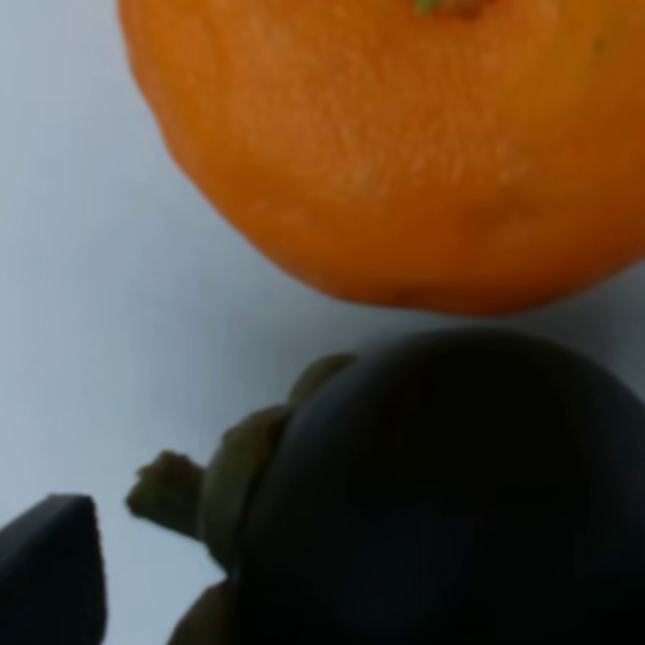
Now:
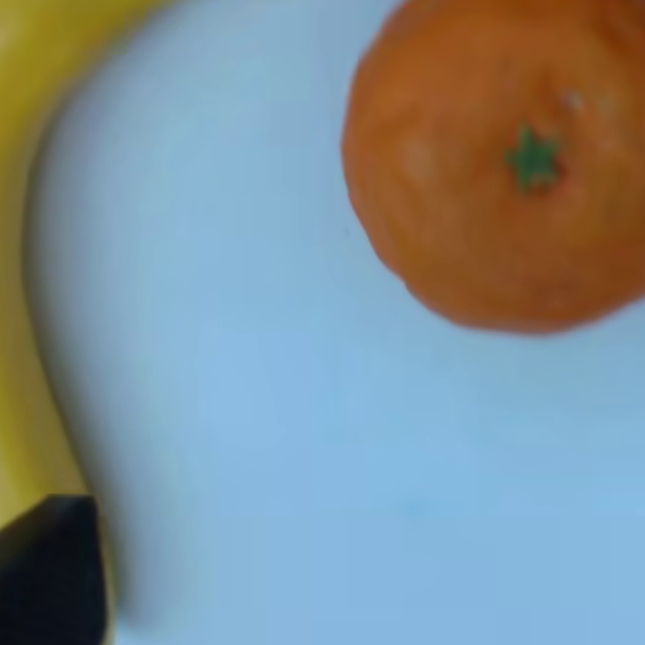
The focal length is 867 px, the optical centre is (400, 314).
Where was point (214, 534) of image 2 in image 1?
hidden
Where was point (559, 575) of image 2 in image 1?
out of view
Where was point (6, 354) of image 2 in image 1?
out of view
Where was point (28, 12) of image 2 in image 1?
out of view
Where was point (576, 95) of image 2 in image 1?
out of view
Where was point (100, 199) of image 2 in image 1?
out of view
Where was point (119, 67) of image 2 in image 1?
out of view
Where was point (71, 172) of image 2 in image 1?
out of view
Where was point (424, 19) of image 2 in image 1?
out of view
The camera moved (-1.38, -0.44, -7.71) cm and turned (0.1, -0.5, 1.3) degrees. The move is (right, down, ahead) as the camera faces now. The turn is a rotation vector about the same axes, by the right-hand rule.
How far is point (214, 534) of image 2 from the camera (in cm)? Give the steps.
Same point in image 1: hidden, so can't triangulate
Depth ≈ 24.2 cm
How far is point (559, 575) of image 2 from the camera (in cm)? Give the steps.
Same point in image 1: out of view, so can't triangulate
Depth ≈ 23.8 cm
